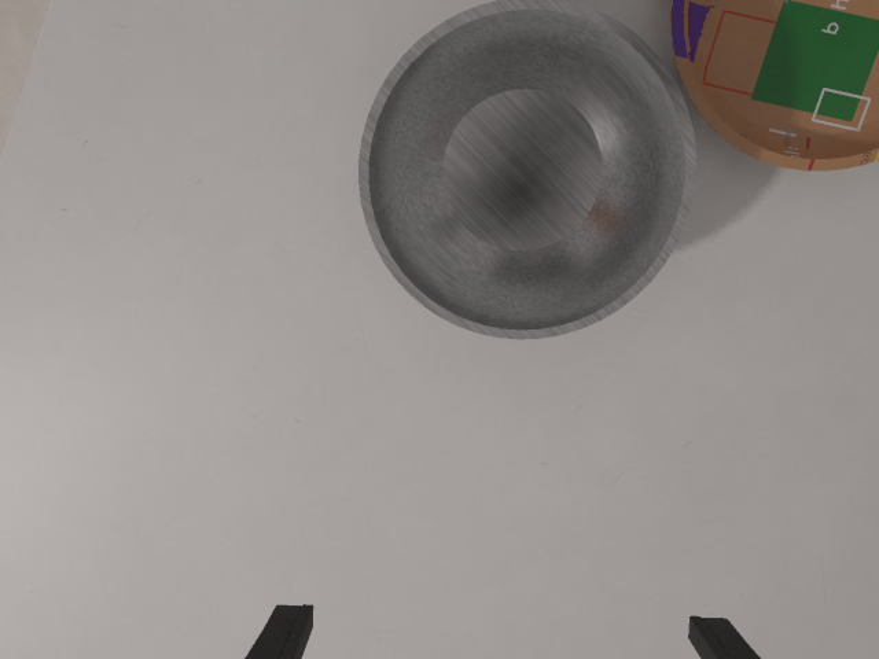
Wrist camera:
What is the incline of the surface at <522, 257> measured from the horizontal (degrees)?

38 deg

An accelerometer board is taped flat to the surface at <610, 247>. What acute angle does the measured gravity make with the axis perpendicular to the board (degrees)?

48 deg

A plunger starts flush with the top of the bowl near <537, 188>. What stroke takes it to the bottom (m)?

0.038 meters

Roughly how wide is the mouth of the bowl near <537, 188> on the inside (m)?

0.126 meters

